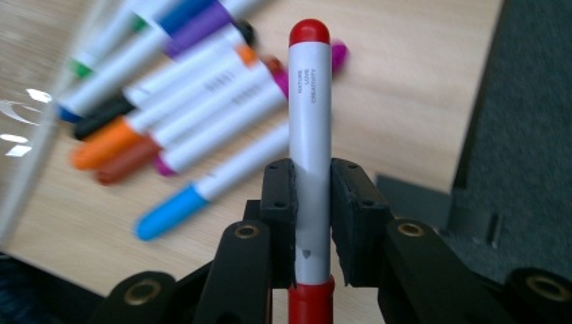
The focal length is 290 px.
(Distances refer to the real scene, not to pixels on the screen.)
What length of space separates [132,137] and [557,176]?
0.914 m

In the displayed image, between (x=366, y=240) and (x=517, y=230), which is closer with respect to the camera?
(x=366, y=240)

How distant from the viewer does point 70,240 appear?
0.607ft

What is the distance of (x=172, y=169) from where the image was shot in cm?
18.0

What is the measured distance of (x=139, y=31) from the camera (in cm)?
19.4

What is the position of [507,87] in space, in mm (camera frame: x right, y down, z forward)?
(575, -193, 752)

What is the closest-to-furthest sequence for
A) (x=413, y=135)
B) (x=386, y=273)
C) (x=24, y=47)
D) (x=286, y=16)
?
(x=386, y=273) < (x=413, y=135) < (x=286, y=16) < (x=24, y=47)

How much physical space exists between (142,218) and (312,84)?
0.454 ft

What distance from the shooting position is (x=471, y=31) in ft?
0.559

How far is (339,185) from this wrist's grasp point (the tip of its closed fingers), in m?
0.024

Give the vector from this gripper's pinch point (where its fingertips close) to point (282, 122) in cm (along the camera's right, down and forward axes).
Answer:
(-1.1, -3.1, 6.6)

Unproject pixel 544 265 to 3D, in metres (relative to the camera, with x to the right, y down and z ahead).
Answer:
(0.605, 0.242, 0.681)

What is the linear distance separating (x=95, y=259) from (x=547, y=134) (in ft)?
3.106

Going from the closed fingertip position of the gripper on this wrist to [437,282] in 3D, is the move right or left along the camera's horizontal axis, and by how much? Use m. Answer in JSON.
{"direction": "right", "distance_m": 0.020}

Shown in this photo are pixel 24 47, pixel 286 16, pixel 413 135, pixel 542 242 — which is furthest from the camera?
pixel 542 242

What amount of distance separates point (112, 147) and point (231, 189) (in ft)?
0.267

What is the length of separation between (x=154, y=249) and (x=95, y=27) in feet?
0.512

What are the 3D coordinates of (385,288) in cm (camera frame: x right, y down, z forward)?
(2.5, 3.2, 7.3)

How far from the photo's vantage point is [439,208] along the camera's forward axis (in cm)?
15.6

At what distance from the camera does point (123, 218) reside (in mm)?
182

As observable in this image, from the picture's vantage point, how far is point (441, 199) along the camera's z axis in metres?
0.156

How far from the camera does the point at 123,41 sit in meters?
0.195

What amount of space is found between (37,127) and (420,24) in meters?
0.257

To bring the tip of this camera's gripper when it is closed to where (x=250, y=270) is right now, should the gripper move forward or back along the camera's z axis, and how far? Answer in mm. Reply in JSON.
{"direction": "back", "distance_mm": 54}

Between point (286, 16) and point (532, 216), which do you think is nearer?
point (286, 16)

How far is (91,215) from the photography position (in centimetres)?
18.6

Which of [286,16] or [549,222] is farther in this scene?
[549,222]
